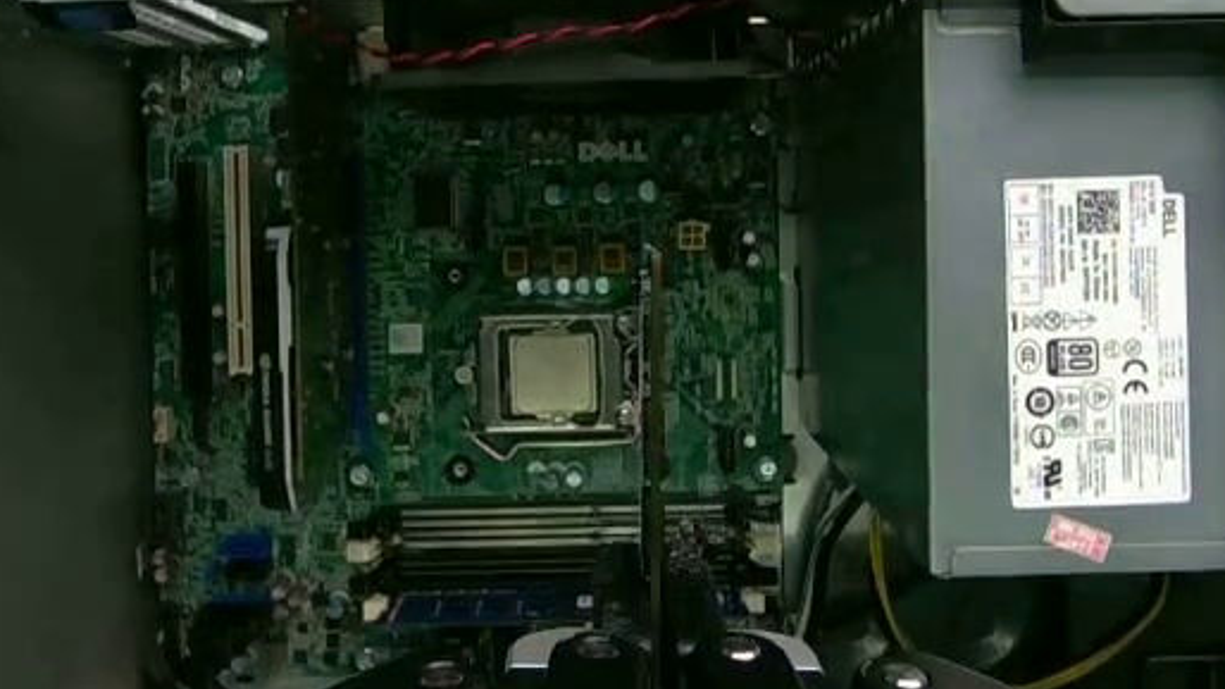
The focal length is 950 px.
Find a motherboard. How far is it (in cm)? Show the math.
Position in the image: (399, 282)
Edges: (152, 383), (779, 379)
Size in the image = sqrt((779 - 152)^2 + (383 - 379)^2) = 627 px
Real size ≈ 24.1 cm
Distance from the camera = focal length * real size / size in the image = 950 * 24.1 / 627 = 36.5 cm
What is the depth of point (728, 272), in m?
0.363
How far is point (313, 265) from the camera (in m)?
0.303
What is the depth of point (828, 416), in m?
0.324
